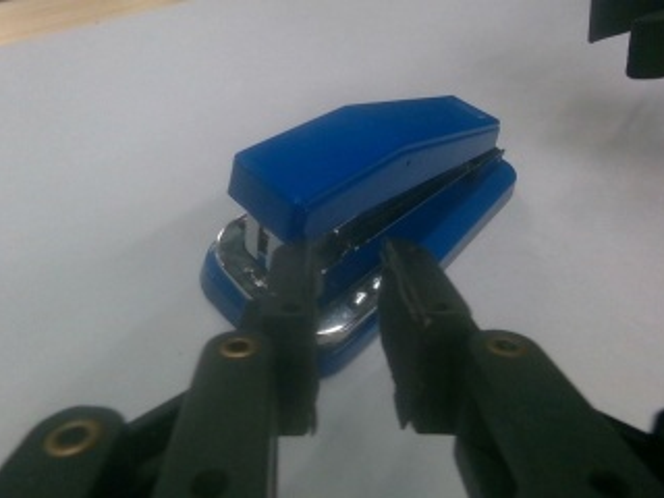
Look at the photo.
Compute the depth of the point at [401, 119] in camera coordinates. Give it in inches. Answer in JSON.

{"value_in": 5.0}

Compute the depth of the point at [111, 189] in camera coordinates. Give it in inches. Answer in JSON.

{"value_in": 6.6}

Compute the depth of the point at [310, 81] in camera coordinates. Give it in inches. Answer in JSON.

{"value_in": 9.3}

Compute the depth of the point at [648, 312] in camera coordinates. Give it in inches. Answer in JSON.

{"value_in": 6.7}

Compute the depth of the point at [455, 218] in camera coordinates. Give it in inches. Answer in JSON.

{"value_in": 6.7}

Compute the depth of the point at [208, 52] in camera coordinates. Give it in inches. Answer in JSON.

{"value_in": 9.5}

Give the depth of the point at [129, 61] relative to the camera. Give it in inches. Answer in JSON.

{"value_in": 8.8}

